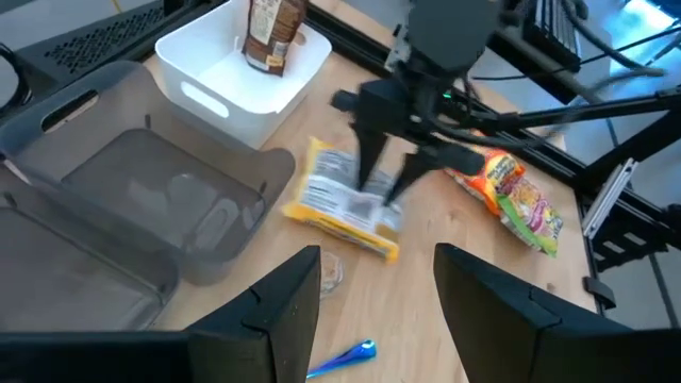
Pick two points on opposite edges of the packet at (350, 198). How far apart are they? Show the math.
Actual size ≈ 12.7 cm
Opposite edges: (302, 177), (401, 221)
Apparent size = √((401 − 302)² + (221 − 177)²) = 108 px
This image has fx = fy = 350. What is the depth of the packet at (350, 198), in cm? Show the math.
Depth = focal length × actual size ÷ apparent size = 350 × 12.7 ÷ 108 = 41.2 cm
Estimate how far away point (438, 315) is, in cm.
39.9
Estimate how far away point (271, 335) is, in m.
0.059
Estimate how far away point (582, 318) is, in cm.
6.0
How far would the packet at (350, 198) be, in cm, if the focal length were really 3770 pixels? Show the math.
Depth = focal length × actual size ÷ apparent size = 3770 × 12.7 ÷ 108 = 443.3 cm
